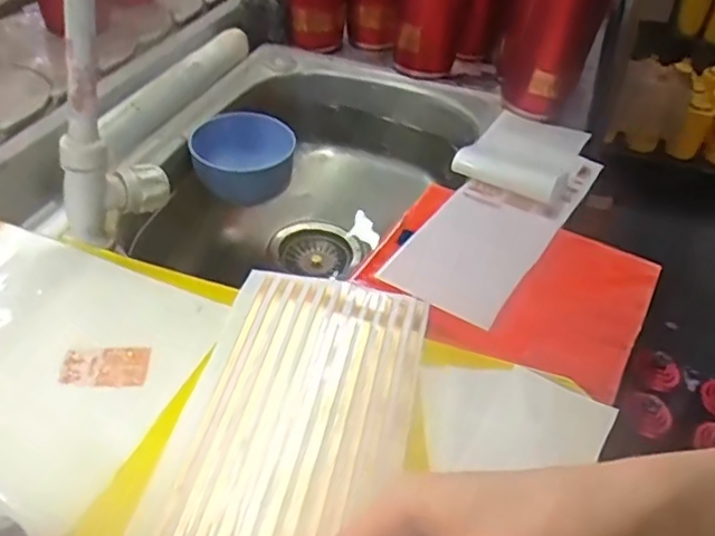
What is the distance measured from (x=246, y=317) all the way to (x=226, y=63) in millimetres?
414

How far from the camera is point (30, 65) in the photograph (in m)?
0.745

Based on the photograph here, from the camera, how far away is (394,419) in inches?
17.43

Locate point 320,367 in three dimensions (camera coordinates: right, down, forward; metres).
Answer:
(-0.026, 0.069, 0.459)

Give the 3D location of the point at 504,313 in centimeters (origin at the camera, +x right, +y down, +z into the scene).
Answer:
(11.6, 3.6, 52.8)

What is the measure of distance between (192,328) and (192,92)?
0.350 metres

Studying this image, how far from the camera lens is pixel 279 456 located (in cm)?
40.9

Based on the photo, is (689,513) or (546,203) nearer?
(689,513)

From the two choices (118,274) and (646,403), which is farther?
(646,403)

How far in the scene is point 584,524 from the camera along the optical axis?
0.788 ft

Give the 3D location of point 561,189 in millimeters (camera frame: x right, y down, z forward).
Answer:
(201, -77, 658)

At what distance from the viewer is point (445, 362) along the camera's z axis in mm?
471

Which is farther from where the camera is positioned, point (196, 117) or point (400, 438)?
point (196, 117)

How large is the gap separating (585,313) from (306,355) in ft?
0.729

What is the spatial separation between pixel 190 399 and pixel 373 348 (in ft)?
0.425

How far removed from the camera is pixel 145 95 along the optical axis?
68.1 cm

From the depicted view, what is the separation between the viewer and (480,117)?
0.812m

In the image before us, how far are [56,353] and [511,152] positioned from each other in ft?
1.551

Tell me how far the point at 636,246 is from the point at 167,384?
1.907m

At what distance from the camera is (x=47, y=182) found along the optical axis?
61.8 centimetres

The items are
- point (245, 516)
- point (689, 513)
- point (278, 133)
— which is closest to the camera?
point (689, 513)

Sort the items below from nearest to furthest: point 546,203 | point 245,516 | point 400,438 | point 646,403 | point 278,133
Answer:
1. point 245,516
2. point 400,438
3. point 546,203
4. point 278,133
5. point 646,403

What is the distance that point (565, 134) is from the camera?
757mm
